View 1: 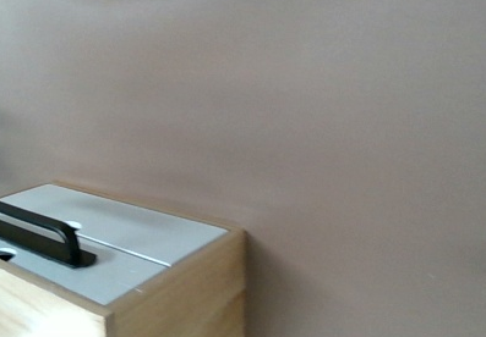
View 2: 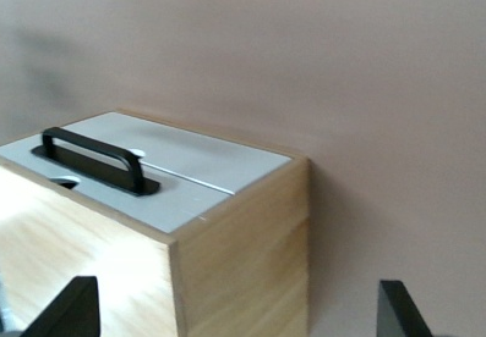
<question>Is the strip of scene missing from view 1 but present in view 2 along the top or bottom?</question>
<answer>bottom</answer>
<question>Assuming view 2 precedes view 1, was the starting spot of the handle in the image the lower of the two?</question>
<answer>no</answer>
